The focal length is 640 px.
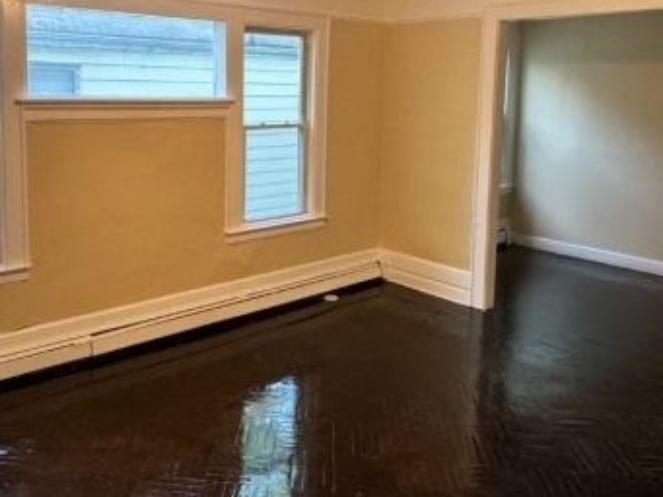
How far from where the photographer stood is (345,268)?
19.0 feet

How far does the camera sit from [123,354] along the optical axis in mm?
4264

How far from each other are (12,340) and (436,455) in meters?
2.46

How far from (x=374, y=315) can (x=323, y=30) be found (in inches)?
91.7

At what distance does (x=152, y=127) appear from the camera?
4.10 m

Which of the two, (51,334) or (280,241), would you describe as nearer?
(51,334)

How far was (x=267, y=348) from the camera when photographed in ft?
14.8

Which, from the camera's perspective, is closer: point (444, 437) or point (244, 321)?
point (444, 437)

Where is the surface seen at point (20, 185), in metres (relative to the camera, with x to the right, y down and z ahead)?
(-1.84, -0.38, 3.54)

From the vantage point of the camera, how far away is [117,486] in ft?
9.64

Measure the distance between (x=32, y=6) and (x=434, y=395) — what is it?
10.7 ft

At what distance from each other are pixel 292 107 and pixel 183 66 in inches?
45.7

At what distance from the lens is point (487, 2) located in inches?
191

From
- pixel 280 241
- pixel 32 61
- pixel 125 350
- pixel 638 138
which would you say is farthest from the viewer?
pixel 638 138

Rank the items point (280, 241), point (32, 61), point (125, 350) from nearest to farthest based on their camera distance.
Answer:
point (32, 61)
point (125, 350)
point (280, 241)

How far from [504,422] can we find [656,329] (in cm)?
215

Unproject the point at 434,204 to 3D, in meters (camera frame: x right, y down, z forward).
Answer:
(0.84, -0.42, 5.61)

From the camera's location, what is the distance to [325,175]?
17.7 feet

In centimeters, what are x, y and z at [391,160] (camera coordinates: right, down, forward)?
(51, -84, 584)

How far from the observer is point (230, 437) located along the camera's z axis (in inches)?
134

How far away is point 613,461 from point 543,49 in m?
4.91

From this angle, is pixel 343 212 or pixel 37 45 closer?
pixel 37 45

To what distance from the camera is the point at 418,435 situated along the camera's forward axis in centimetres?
355
